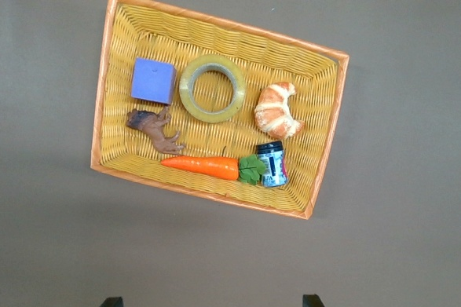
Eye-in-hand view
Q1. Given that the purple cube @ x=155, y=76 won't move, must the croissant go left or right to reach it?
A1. Left

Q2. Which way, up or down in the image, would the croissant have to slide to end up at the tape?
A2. Up

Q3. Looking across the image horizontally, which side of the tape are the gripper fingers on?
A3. Right

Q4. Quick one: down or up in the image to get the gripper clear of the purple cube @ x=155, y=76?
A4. Down

